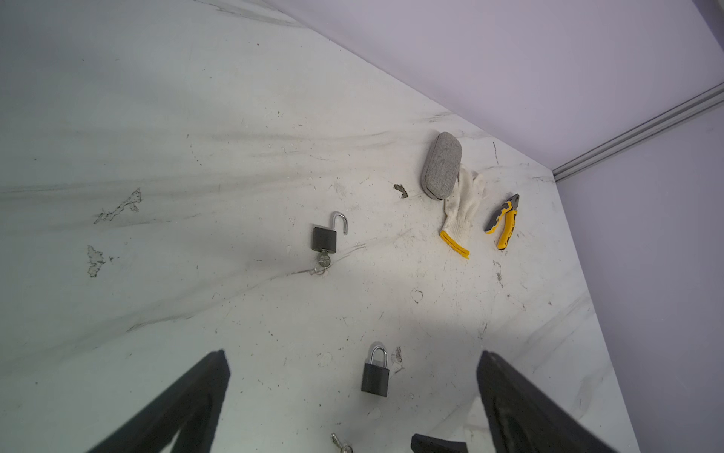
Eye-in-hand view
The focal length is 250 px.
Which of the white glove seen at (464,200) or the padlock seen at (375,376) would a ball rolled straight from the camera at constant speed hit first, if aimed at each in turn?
The padlock
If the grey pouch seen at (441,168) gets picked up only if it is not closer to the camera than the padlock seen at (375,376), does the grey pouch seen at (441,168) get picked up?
Yes
